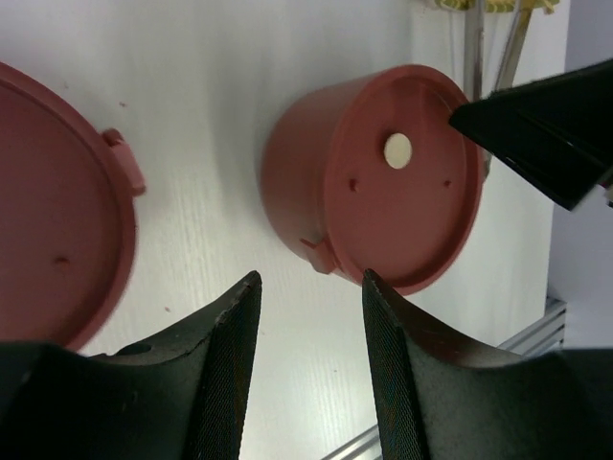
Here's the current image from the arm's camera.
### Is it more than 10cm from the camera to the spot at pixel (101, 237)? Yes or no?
Yes

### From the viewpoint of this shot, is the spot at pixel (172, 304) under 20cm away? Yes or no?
No

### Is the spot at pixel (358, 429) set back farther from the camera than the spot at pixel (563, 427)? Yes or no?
Yes

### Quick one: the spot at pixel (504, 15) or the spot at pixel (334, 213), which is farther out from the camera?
The spot at pixel (504, 15) is further away.

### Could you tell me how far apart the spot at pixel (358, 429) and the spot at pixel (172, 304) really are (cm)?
About 25.5cm, straight-line.

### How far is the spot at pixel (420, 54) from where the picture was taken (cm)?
35.3cm.

